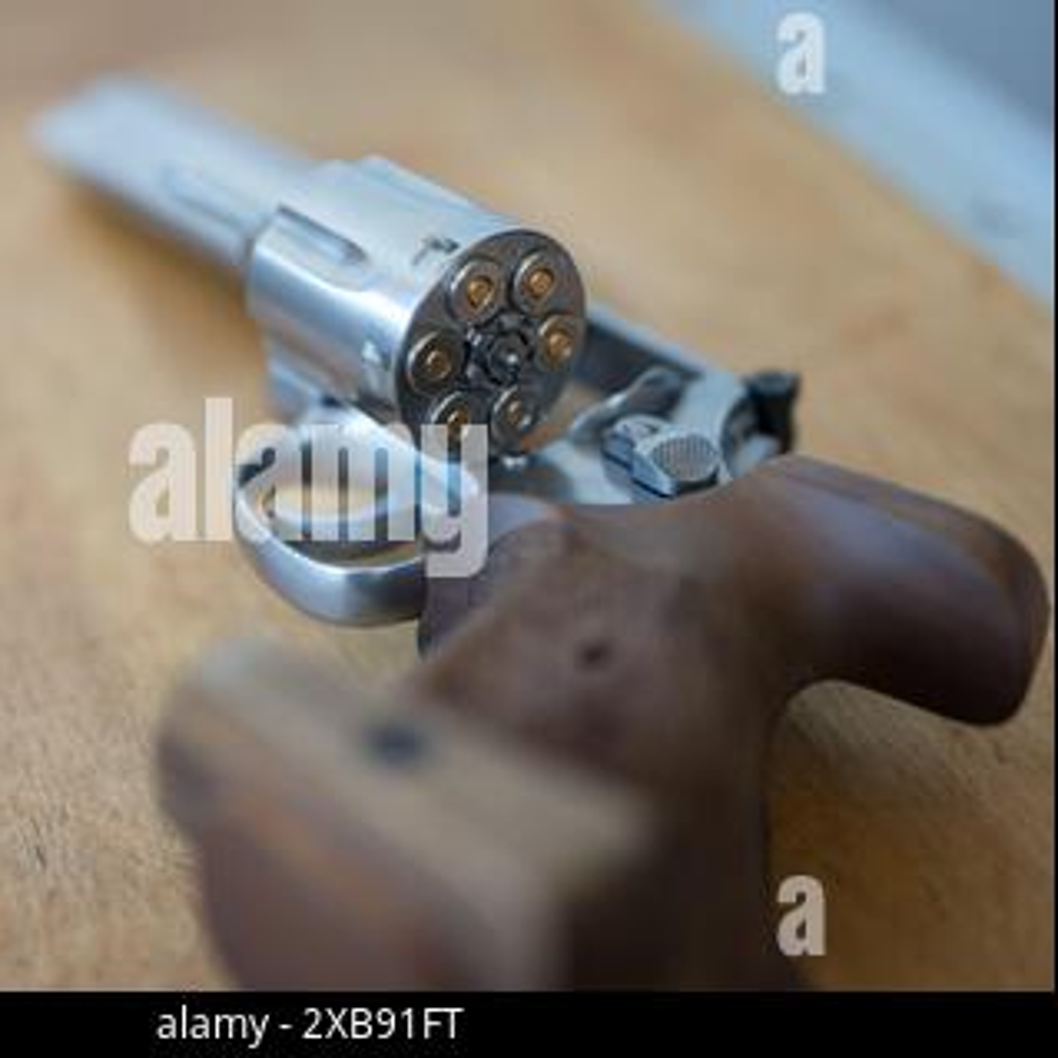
Operator: Work out how far the wooden grip at pixel [582, 737] is from the camera's viewpoint.
a: 210 millimetres
b: 378 millimetres
Robot: b
